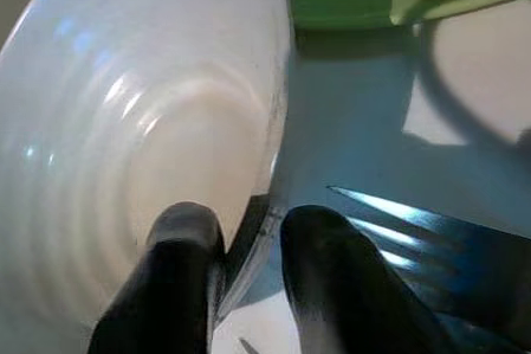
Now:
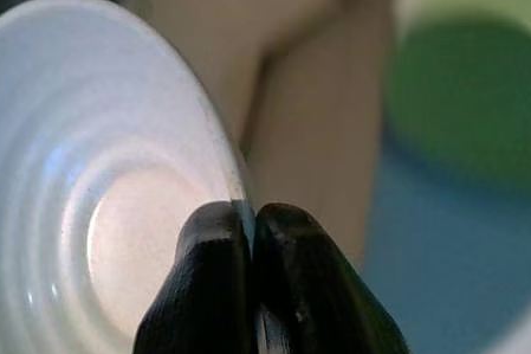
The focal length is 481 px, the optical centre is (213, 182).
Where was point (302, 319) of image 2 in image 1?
on the gripper
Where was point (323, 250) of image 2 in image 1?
on the gripper
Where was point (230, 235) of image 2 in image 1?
on the gripper
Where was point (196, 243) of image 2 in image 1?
on the gripper
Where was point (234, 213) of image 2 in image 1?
on the gripper
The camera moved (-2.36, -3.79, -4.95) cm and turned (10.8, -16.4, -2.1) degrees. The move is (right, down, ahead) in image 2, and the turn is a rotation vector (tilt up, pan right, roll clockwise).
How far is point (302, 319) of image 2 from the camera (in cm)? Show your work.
Same point in image 1: it moves with the camera, so can't triangulate
Depth by eye ≈ 6.6 cm
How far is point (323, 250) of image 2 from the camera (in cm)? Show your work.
Same point in image 1: it moves with the camera, so can't triangulate
Depth by eye ≈ 7.5 cm
